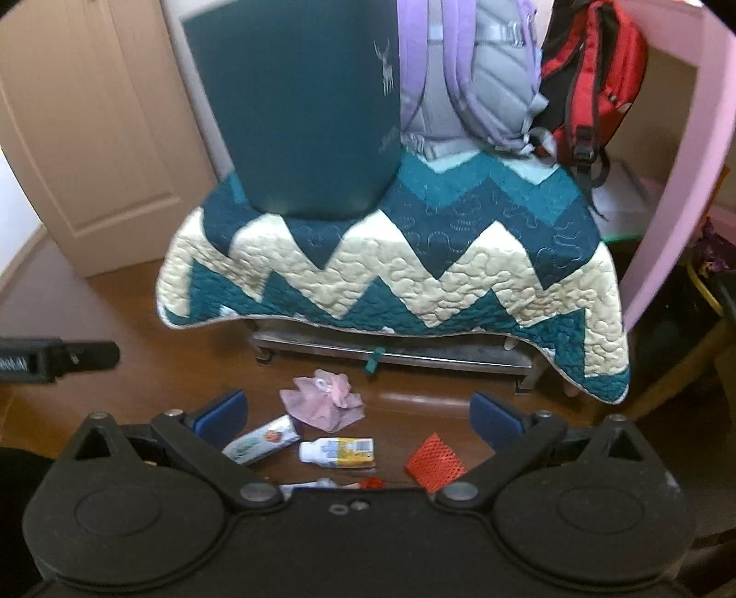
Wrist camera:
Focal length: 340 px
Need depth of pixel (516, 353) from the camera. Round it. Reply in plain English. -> Seen from the camera, pixel (516, 353) lies at a depth of 56 cm.
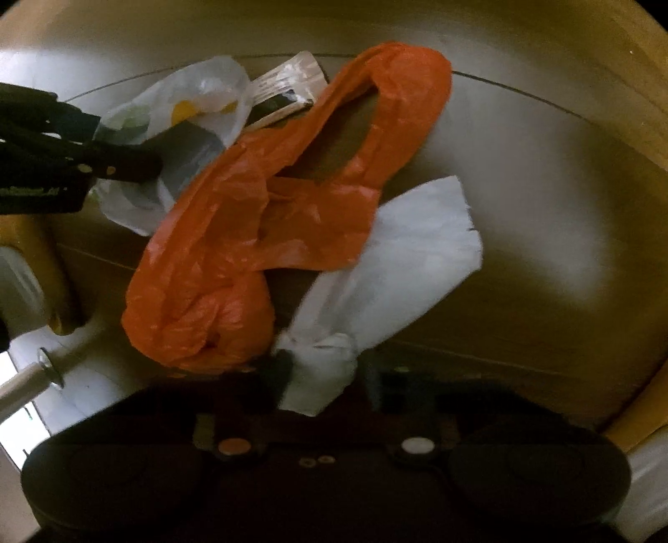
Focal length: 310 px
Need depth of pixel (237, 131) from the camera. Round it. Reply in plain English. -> Seen from the camera, pixel (237, 131) lies at a depth of 13 cm.
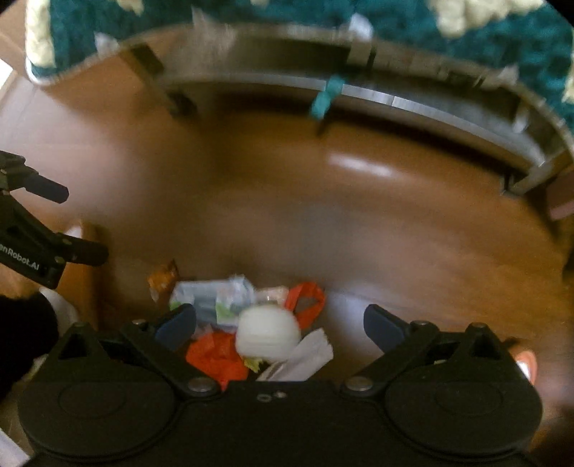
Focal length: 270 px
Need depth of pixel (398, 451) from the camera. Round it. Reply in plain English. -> Seen from the camera, pixel (398, 451) lies at a depth of 3 cm.
